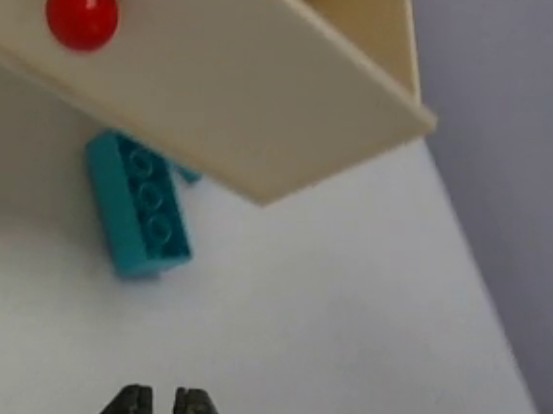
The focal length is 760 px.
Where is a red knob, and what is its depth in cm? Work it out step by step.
Location: (81, 4)
Edge pixels: (47, 13), (118, 13)
Span in pixels = 118 - 47 = 71 px
True span ≈ 1.8 cm
Depth = focal length · true span / span in pixels = 760 · 1.8 / 71 = 19.3 cm
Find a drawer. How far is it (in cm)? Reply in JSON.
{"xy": [263, 66], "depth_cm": 21.5}
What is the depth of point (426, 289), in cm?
57.4
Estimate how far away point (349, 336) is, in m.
0.479
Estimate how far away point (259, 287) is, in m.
0.425
